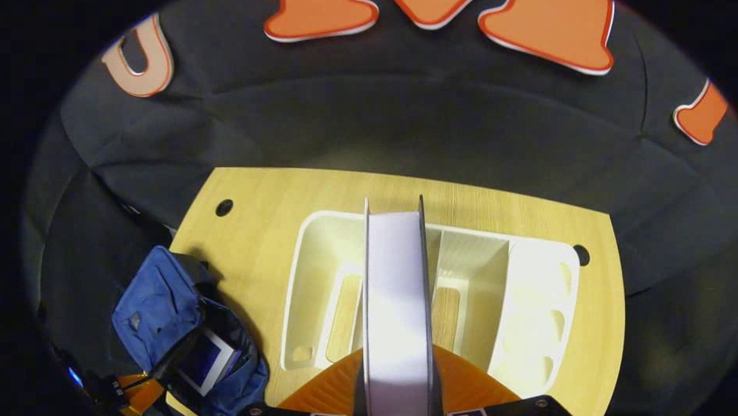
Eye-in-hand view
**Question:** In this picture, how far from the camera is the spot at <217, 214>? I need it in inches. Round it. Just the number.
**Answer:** 22

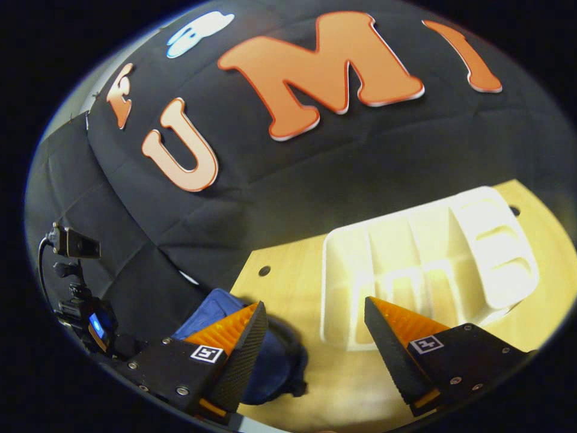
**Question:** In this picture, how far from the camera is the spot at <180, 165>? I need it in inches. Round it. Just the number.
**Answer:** 20

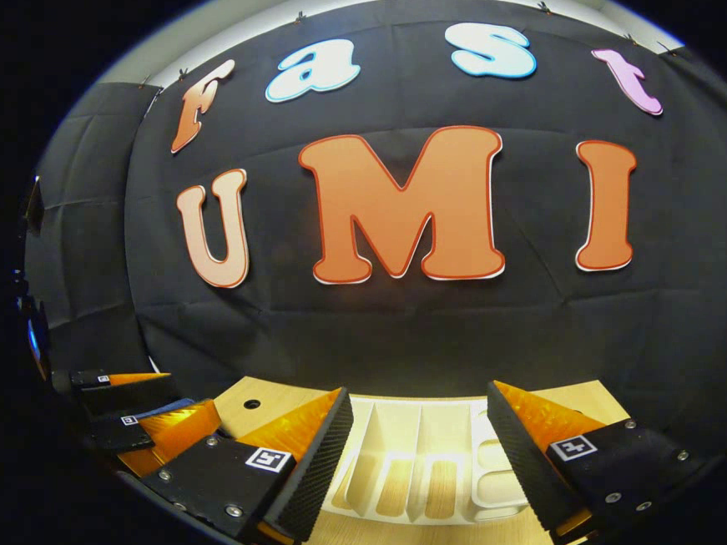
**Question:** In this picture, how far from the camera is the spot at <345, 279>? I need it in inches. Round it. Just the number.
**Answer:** 19

